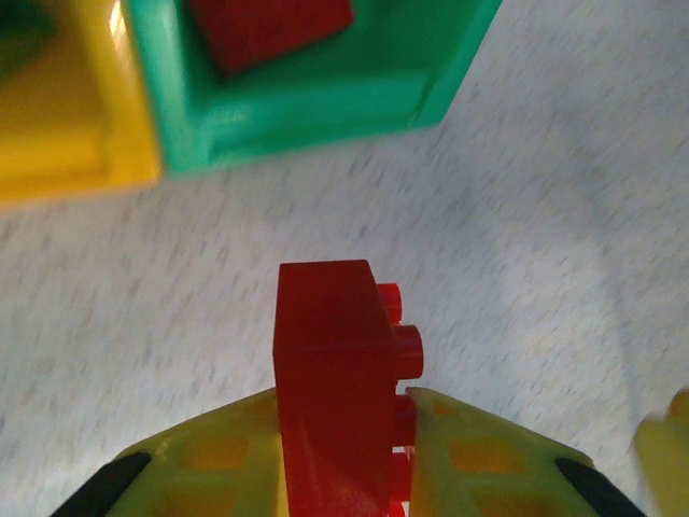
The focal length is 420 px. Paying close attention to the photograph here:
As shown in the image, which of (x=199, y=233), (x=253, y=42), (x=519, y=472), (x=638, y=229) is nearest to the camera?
(x=519, y=472)

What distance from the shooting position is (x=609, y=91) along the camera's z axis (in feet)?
0.909

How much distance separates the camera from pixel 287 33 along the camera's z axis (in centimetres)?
16.8

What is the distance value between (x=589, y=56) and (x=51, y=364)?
0.340 m

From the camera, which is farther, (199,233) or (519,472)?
(199,233)

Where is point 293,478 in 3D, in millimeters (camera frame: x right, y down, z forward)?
(-9, 41, 77)

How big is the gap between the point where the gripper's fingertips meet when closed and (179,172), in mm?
102

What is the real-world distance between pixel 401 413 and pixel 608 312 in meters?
0.289

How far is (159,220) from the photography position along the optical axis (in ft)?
0.583

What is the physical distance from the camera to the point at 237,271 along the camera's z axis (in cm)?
19.3

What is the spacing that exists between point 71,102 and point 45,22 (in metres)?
0.042

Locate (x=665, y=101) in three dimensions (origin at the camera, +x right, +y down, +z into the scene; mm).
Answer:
(234, -114, 302)

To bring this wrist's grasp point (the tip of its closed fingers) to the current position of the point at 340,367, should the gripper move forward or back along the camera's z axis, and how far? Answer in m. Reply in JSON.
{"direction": "back", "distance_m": 0.024}

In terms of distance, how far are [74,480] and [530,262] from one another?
266 mm

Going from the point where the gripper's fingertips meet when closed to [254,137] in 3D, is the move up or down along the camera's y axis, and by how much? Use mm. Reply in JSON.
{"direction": "up", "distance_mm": 78}

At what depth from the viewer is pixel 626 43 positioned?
0.278 metres

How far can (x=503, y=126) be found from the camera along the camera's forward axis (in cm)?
24.5

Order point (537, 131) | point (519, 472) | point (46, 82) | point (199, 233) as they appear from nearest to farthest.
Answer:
point (519, 472)
point (46, 82)
point (199, 233)
point (537, 131)

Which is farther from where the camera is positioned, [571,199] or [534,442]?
[571,199]

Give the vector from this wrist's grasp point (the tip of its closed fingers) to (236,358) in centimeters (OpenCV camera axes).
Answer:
(-5.2, 1.3, 10.5)

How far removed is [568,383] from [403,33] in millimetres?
257

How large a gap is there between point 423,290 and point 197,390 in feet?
0.419

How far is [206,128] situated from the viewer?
0.455 feet

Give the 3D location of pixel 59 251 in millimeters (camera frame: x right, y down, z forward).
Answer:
(-113, -3, 164)

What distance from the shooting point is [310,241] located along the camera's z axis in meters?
0.206

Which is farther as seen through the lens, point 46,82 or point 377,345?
point 46,82

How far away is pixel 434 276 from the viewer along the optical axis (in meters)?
0.238
